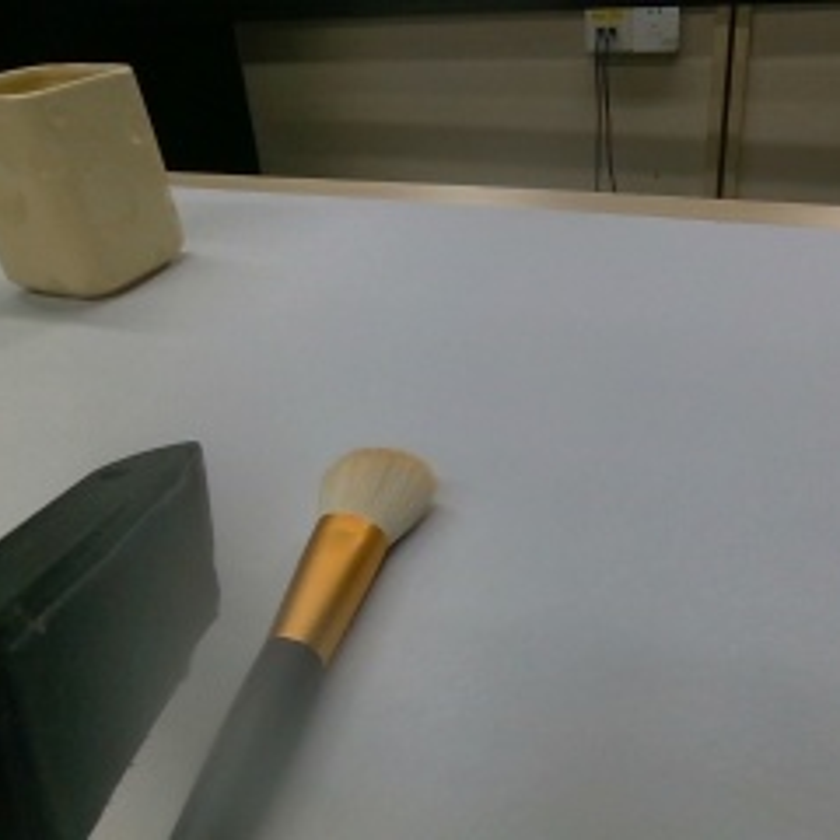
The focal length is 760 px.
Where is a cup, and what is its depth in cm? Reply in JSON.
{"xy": [47, 127], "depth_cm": 37.0}
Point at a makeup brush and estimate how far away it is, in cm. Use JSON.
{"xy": [376, 481], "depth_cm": 23.7}
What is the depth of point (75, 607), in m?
0.07
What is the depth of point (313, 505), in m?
0.26
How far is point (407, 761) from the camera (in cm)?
17.9
